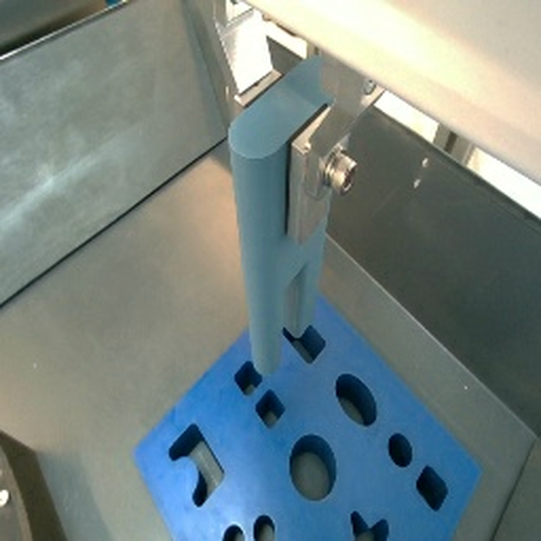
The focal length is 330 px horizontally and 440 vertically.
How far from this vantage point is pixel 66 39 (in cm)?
42.5

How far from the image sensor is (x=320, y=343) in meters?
0.36

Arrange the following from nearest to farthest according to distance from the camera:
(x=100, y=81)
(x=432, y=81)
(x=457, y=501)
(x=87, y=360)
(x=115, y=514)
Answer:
1. (x=432, y=81)
2. (x=457, y=501)
3. (x=115, y=514)
4. (x=87, y=360)
5. (x=100, y=81)

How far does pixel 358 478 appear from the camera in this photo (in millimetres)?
293

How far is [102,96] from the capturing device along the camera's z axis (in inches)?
18.15

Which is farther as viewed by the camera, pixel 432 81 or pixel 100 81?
pixel 100 81

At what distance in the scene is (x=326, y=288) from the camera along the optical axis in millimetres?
442

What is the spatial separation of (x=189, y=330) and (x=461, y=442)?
0.33 meters

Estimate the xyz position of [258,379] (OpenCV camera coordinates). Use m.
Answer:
(-0.006, 0.089, 0.358)

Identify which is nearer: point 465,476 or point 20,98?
point 465,476

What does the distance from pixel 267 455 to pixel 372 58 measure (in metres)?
0.28

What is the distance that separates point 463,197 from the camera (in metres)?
0.34

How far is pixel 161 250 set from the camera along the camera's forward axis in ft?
1.56

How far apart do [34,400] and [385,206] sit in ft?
1.48

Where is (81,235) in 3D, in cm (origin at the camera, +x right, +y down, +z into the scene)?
(-26.7, -3.8, 47.7)

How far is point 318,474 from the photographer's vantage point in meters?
0.34

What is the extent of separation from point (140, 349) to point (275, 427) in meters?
0.19

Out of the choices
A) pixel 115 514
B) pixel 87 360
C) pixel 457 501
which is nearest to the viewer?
pixel 457 501

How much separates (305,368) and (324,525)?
0.11 metres

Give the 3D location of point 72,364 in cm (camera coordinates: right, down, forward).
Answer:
(-23.4, 8.6, 39.9)

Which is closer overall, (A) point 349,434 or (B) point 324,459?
(A) point 349,434

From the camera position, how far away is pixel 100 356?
0.40 metres

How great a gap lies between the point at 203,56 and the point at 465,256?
45.0 centimetres
